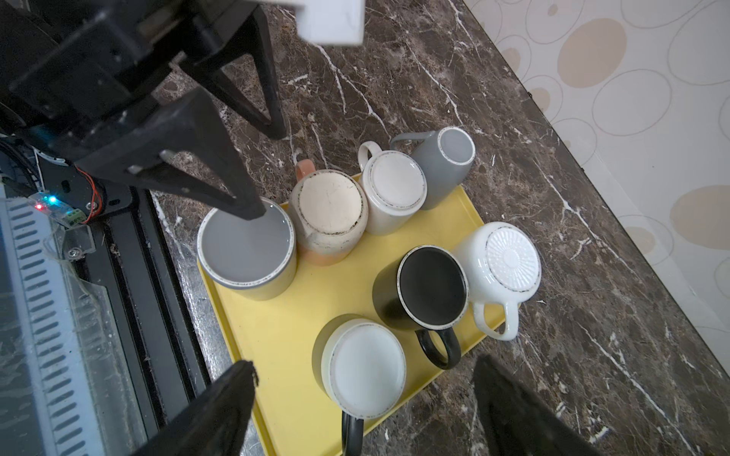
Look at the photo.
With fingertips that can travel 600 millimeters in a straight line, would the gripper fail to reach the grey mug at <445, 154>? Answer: no
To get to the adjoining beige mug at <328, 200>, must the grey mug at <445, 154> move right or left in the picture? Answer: left
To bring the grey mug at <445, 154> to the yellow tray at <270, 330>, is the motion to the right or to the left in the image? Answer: left
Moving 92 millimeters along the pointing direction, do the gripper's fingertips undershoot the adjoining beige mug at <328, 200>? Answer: yes
